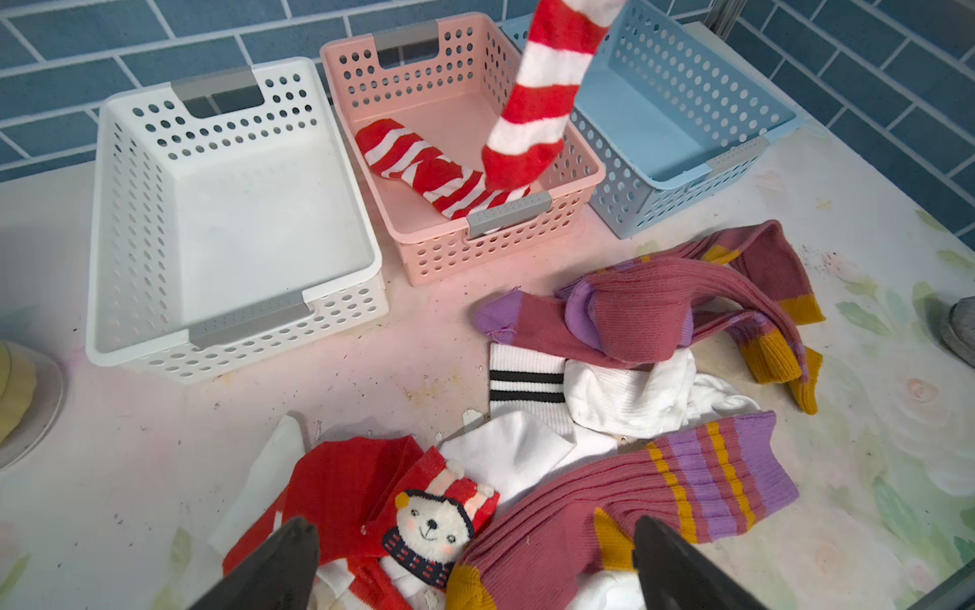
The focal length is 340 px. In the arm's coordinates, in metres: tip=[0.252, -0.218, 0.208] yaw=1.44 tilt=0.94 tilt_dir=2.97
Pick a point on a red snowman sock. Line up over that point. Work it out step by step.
Red snowman sock: at (428, 522)
Where the gripper would land: (462, 516)
Gap right in the image ≈ -0.024 m
Gap up in the image ≈ -0.003 m
Image right, in the arm's axes = (cos(yaw), sin(yaw)) = (cos(1.44), sin(1.44)) = (0.130, 0.991)
Image up, in the arm's axes = (-sin(yaw), cos(yaw)) = (-0.991, 0.130)
Move = gap right · image right + gap up · image up = -0.024 · (0.130, 0.991) + (-0.003) · (-0.991, 0.130) = (0.000, -0.024) m
New position = tip + move = (0.252, -0.218) + (0.000, -0.024) = (0.252, -0.242) m
Distance to move = √(0.000² + (-0.024)²) = 0.024 m
Lined up already (within 0.02 m)? 0.024 ≥ 0.02, so no
